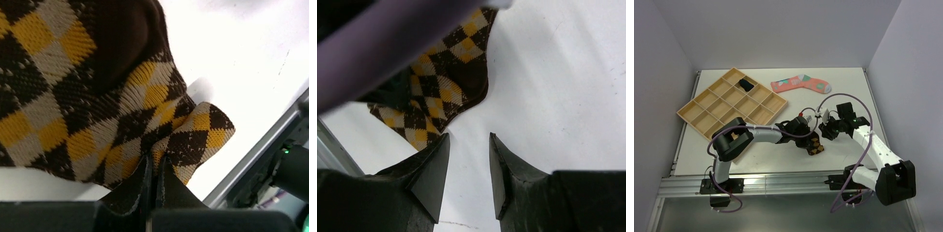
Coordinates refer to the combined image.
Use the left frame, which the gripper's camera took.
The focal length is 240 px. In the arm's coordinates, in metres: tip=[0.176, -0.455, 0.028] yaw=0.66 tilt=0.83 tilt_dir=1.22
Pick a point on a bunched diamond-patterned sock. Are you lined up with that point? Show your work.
Bunched diamond-patterned sock: at (66, 95)
Going straight down, the gripper lands at: (142, 150)
Offset right in the picture ~ -0.047 m
Offset up in the picture ~ 0.053 m
Picture right, in the arm's axes = (cos(yaw), sin(yaw)) = (cos(0.66), sin(0.66)) = (0.790, 0.613)
Picture up, in the arm's axes = (-sin(yaw), cos(yaw)) = (-0.613, 0.790)
Move = offset right * picture right + offset up * picture up = -0.047 * (0.790, 0.613) + 0.053 * (-0.613, 0.790) = (-0.070, 0.013) m
Target = tip + move = (0.176, -0.455) + (-0.070, 0.013) = (0.106, -0.442) m
Length of the move = sqrt((-0.070)**2 + 0.013**2) = 0.071 m
Lined up (within 0.02 m)? 0.071 >= 0.02, so no
